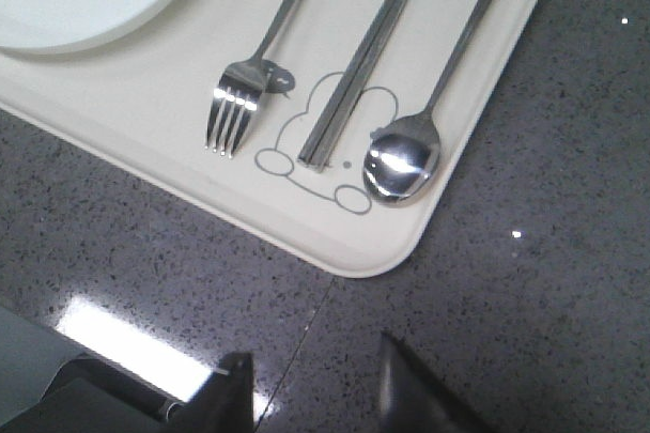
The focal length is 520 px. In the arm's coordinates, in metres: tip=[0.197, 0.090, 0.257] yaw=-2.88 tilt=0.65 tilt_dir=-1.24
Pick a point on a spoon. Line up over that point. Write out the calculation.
Spoon: pixel (403, 163)
Where the gripper would land: (338, 396)
Offset right in the picture ≈ 0.038 m
Offset up in the picture ≈ 0.115 m
Picture right, in the arm's axes = (cos(yaw), sin(yaw)) = (cos(-2.88), sin(-2.88)) = (-0.966, -0.259)
Picture up, in the arm's axes = (-sin(yaw), cos(yaw)) = (0.259, -0.966)
Move = offset right × picture right + offset up × picture up = 0.038 × (-0.966, -0.259) + 0.115 × (0.259, -0.966) = (-0.007, -0.121) m
Goal = tip + move = (0.197, 0.090) + (-0.007, -0.121) = (0.190, -0.031) m
Length of the move = √((-0.007)² + (-0.121)²) = 0.121 m
Lined up to begin with (within 0.02 m)? 0.121 ≥ 0.02, so no
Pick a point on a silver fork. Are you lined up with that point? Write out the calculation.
Silver fork: pixel (238, 97)
Where the gripper would land: (338, 396)
Offset right in the picture ≈ -0.048 m
Offset up in the picture ≈ 0.158 m
Picture right, in the arm's axes = (cos(yaw), sin(yaw)) = (cos(-2.88), sin(-2.88)) = (-0.966, -0.259)
Picture up, in the arm's axes = (-sin(yaw), cos(yaw)) = (0.259, -0.966)
Move = offset right × picture right + offset up × picture up = -0.048 × (-0.966, -0.259) + 0.158 × (0.259, -0.966) = (0.087, -0.140) m
Goal = tip + move = (0.197, 0.090) + (0.087, -0.140) = (0.284, -0.050) m
Length of the move = √(0.087² + (-0.140)²) = 0.165 m
Lined up (within 0.02 m)? 0.165 ≥ 0.02, so no
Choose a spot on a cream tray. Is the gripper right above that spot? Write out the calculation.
Cream tray: pixel (130, 117)
Where the gripper would land: (338, 396)
Offset right in the picture ≈ -0.109 m
Offset up in the picture ≈ 0.151 m
Picture right, in the arm's axes = (cos(yaw), sin(yaw)) = (cos(-2.88), sin(-2.88)) = (-0.966, -0.259)
Picture up, in the arm's axes = (-sin(yaw), cos(yaw)) = (0.259, -0.966)
Move = offset right × picture right + offset up × picture up = -0.109 × (-0.966, -0.259) + 0.151 × (0.259, -0.966) = (0.144, -0.118) m
Goal = tip + move = (0.197, 0.090) + (0.144, -0.118) = (0.341, -0.028) m
Length of the move = √(0.144² + (-0.118)²) = 0.186 m
Lined up (within 0.02 m)? 0.186 ≥ 0.02, so no
